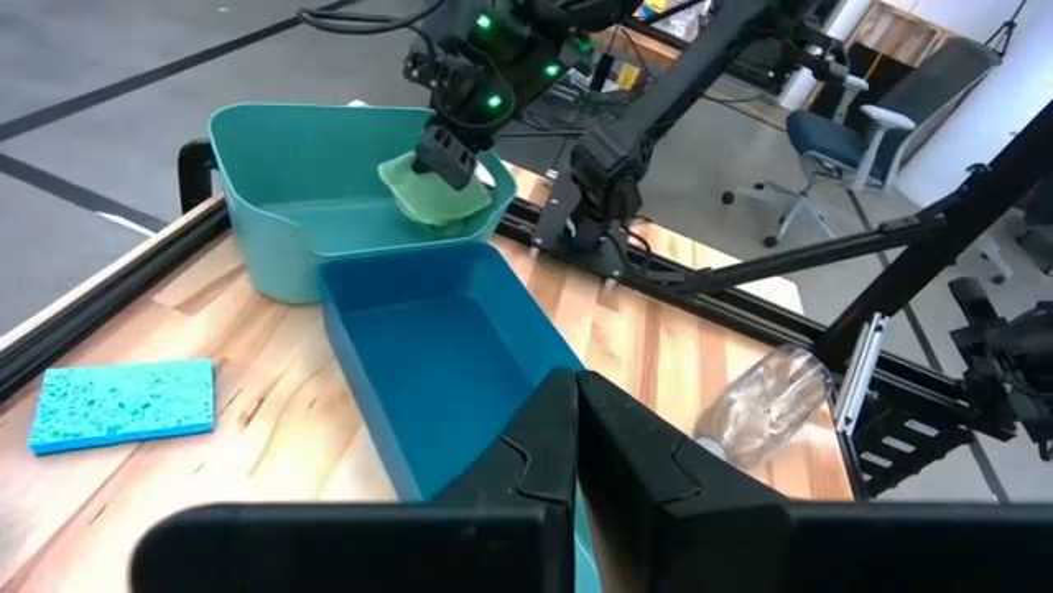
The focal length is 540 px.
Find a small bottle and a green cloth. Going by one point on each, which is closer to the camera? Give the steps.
Small bottle: at (769, 401), depth ≈ 53.3 cm
Green cloth: at (436, 205), depth ≈ 59.3 cm
Compare the depths: 53.3 < 59.3
Closer to the camera: small bottle
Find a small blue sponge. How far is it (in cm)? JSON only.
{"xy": [125, 402], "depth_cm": 38.1}
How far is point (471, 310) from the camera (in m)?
0.582
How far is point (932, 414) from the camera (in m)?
0.714
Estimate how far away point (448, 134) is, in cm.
48.2
